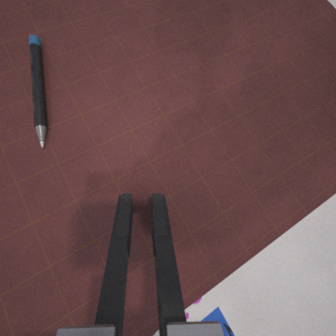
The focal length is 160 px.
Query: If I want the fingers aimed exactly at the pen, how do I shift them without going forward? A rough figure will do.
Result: left 9 centimeters, up 8 centimeters
